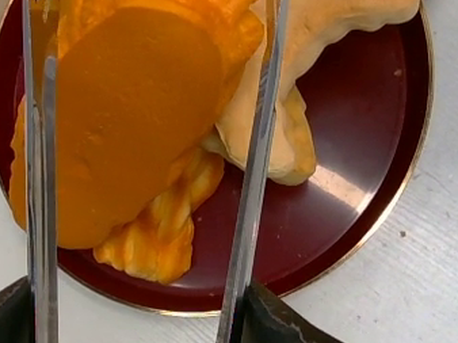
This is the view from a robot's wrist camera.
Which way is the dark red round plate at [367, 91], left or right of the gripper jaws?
right

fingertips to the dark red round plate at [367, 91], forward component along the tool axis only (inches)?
8.2

